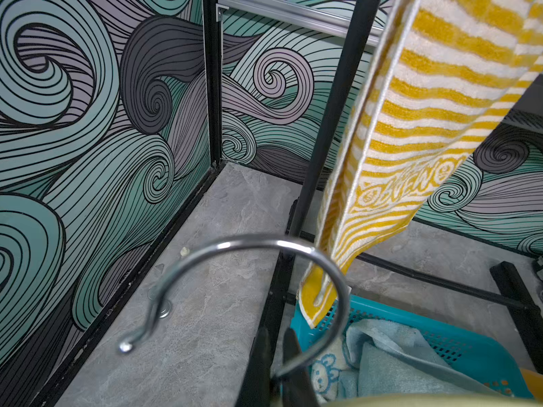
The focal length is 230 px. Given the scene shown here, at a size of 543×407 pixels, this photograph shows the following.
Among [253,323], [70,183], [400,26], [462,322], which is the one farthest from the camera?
[462,322]

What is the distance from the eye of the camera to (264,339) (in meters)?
0.083

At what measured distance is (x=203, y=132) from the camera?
670 mm

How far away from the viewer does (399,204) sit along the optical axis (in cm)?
33.4

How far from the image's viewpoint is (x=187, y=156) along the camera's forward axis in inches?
24.30

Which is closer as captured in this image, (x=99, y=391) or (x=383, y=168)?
(x=383, y=168)

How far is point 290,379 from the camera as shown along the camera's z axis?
2.57 inches

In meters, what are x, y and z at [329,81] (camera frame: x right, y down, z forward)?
(0.144, -0.283, 0.569)

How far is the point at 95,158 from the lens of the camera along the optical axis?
35.2 cm

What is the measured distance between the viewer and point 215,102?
0.654 meters

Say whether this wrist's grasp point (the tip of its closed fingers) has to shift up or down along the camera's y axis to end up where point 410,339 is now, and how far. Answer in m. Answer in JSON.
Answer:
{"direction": "down", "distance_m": 0.145}

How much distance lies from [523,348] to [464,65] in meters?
0.623

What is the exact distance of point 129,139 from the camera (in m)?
0.406

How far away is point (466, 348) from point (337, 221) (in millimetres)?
362

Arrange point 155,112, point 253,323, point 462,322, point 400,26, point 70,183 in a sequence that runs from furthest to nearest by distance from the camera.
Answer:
point 462,322 > point 155,112 > point 253,323 > point 70,183 > point 400,26

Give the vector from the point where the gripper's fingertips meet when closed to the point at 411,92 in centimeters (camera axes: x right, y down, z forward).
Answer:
(9.4, -12.3, 6.2)

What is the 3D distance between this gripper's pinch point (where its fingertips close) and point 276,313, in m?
0.343

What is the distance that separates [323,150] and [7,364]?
1.619 feet

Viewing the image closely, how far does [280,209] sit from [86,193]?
414 mm

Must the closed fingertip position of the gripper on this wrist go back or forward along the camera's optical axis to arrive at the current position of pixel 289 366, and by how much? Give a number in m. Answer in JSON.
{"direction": "back", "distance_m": 0.025}

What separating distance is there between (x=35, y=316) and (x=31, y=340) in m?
0.034

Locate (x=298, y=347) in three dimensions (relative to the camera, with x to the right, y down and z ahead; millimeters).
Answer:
(9, 47, 78)

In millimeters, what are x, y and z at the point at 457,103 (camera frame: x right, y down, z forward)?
(161, -80, 194)

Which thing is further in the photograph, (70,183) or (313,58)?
(313,58)

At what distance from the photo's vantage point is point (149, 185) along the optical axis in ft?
1.616

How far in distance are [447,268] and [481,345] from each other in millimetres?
255

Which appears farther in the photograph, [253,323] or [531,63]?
[253,323]
